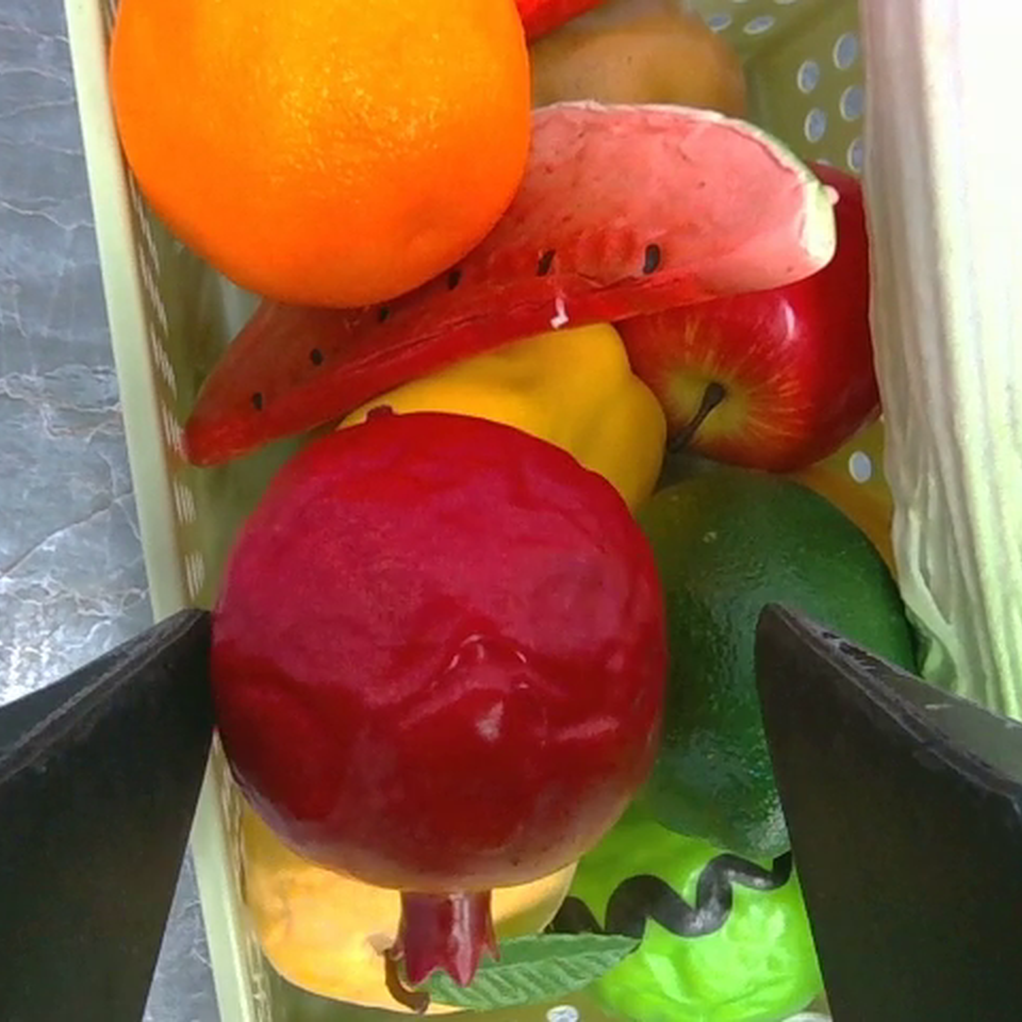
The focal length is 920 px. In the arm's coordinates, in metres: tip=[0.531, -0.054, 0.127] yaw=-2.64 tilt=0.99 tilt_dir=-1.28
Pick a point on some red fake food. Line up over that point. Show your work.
Red fake food: at (441, 629)
Where the gripper would land: (486, 629)
Error right in the picture ≈ -0.015 m
Error up in the picture ≈ 0.001 m
Picture right, in the arm's axes = (cos(yaw), sin(yaw)) = (cos(-2.64), sin(-2.64)) = (-0.877, -0.481)
Picture up, in the arm's axes = (-sin(yaw), cos(yaw)) = (0.481, -0.877)
Move = error right × picture right + error up × picture up = -0.015 × (-0.877, -0.481) + 0.001 × (0.481, -0.877) = (0.014, 0.006) m
New position = tip + move = (0.531, -0.054) + (0.014, 0.006) = (0.545, -0.048) m
Distance to move = √(0.014² + 0.006²) = 0.015 m
Lined up to begin with (within 0.02 m)? 0.015 < 0.02, so yes
